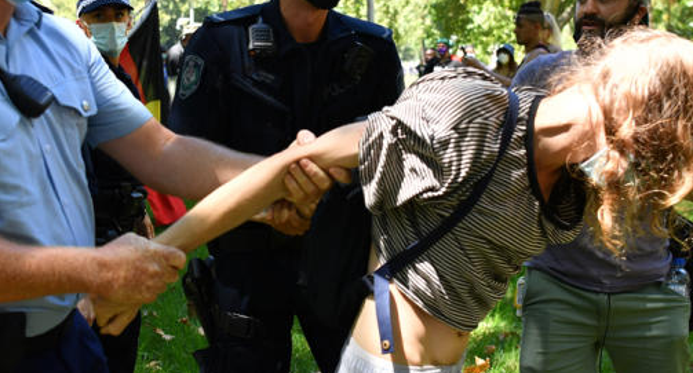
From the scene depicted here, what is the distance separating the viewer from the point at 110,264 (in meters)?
2.15

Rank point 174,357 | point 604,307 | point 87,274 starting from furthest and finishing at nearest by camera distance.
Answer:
point 174,357, point 604,307, point 87,274

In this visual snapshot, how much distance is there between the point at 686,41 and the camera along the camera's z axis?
2.52 meters

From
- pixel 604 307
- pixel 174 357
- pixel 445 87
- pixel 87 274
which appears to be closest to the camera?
pixel 87 274

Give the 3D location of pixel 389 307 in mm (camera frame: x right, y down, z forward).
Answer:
(113, 322, 2623)

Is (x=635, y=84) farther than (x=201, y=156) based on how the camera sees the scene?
No

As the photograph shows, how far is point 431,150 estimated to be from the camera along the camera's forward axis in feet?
8.09

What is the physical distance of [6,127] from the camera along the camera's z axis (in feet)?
7.03

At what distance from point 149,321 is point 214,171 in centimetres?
415

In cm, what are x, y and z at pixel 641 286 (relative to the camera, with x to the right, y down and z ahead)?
(112, 38, 377)

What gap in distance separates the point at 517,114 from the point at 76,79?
114 cm

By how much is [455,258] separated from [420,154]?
0.94 ft

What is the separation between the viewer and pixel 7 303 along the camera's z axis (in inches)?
86.3

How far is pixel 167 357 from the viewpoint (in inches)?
239

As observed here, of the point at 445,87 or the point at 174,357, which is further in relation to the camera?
the point at 174,357

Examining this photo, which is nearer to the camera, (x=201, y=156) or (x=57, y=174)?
(x=57, y=174)

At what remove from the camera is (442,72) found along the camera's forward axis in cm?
264

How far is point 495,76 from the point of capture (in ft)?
9.16

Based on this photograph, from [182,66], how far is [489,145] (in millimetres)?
1604

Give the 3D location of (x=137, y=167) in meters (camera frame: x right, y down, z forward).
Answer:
(-0.61, -0.06, 2.83)

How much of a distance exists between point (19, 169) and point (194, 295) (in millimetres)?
1536

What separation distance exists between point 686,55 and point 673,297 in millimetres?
1582

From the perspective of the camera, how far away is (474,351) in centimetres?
612
